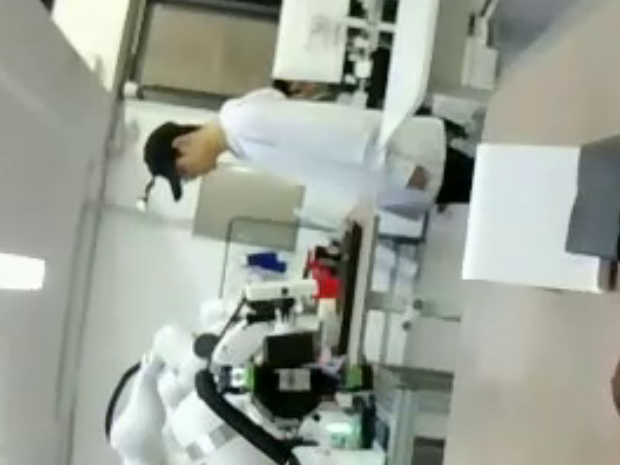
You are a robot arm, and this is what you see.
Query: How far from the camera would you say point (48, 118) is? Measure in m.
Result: 4.770 m.
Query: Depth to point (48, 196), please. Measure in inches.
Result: 194.9 in.
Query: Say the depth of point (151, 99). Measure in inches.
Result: 243.2 in.
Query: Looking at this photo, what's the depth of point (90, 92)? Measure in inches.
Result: 218.6 in.
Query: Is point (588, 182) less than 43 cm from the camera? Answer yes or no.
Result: No.
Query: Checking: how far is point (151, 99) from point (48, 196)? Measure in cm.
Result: 149.3 cm.
